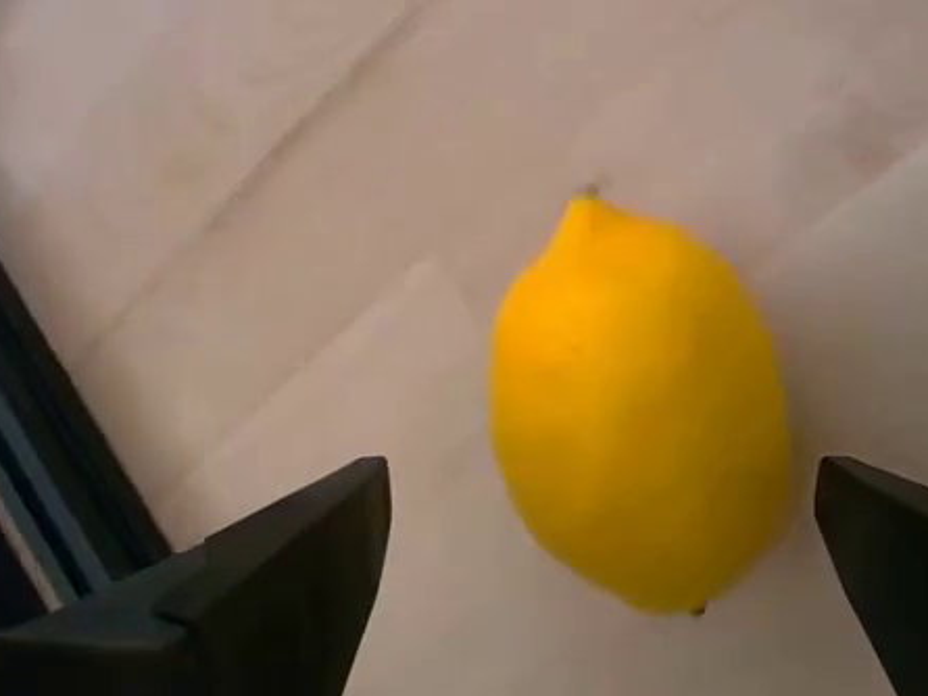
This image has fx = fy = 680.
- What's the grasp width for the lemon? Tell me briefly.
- The breadth of the lemon is about 5.7 cm.
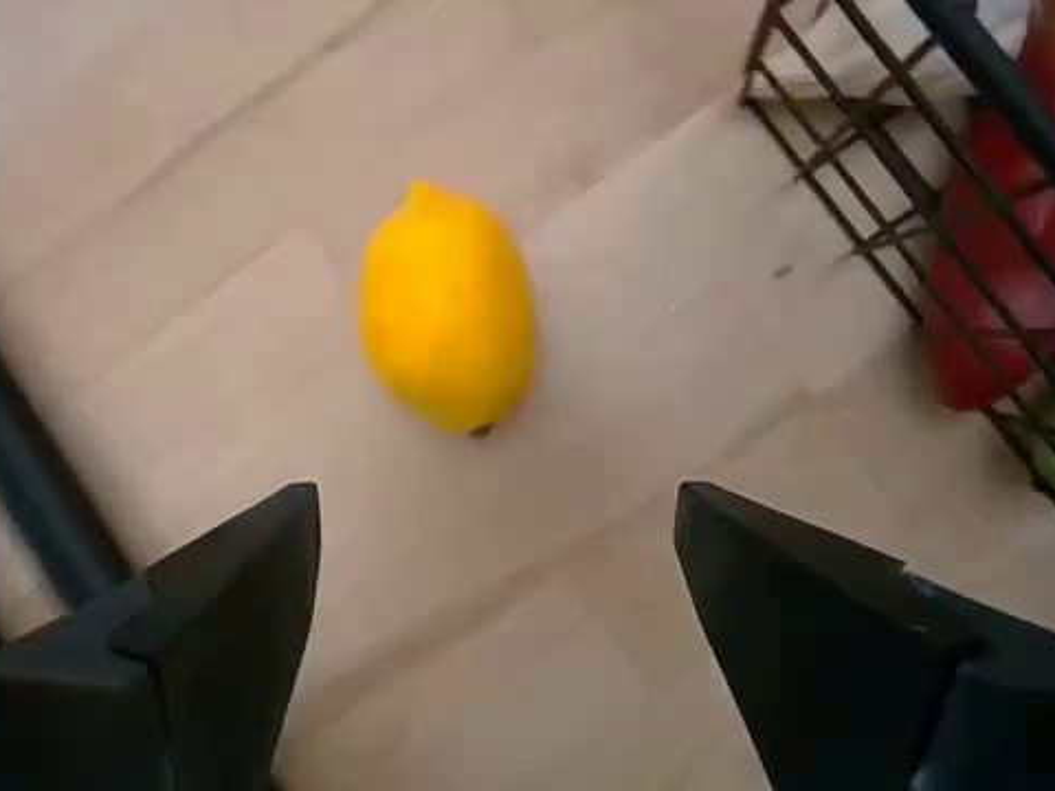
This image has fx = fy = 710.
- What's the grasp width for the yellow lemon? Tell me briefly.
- The breadth of the yellow lemon is about 4.7 cm.
